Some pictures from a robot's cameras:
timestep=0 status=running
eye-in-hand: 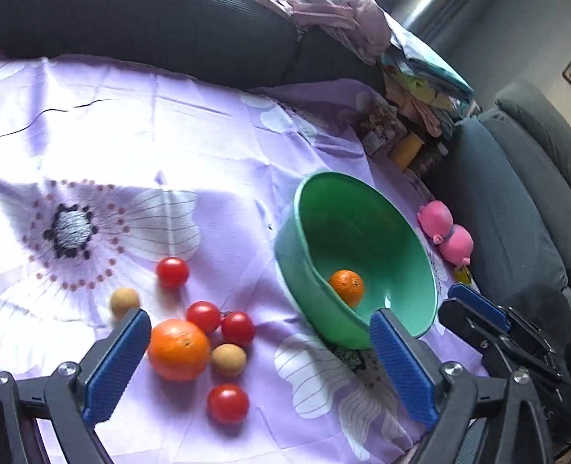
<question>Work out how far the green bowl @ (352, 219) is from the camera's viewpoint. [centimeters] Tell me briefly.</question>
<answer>That's 36.7 centimeters.</answer>
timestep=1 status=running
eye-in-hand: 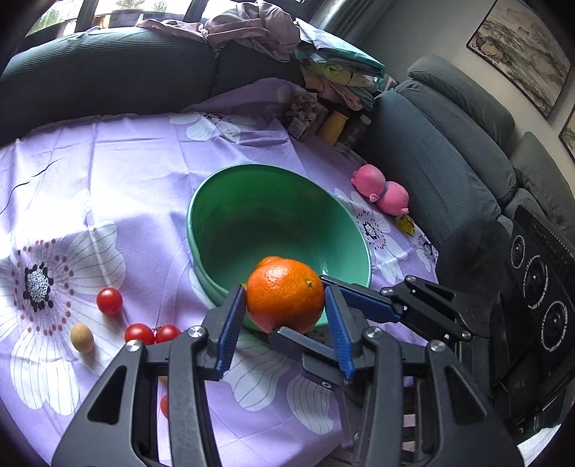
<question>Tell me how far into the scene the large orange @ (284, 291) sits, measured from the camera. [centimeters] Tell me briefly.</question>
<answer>10.5 centimeters, roughly.</answer>
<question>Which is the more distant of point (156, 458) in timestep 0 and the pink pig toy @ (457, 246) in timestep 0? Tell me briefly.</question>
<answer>I'd go with the pink pig toy @ (457, 246) in timestep 0.</answer>
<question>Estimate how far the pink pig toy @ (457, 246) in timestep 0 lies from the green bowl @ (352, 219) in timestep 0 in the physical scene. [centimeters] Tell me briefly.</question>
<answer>It comes to 38.0 centimeters.</answer>
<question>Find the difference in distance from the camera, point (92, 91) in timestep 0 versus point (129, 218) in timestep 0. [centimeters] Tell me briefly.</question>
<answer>It's 7.6 centimeters deeper.</answer>
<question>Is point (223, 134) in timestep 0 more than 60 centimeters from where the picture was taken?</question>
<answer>No</answer>
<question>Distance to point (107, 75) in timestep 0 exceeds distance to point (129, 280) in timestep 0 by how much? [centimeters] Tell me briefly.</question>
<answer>12.9 centimeters.</answer>
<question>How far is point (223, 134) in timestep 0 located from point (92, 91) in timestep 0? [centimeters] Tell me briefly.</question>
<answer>About 21.8 centimeters.</answer>
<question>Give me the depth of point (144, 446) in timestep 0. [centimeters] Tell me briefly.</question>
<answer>I'd say 12.3 centimeters.</answer>
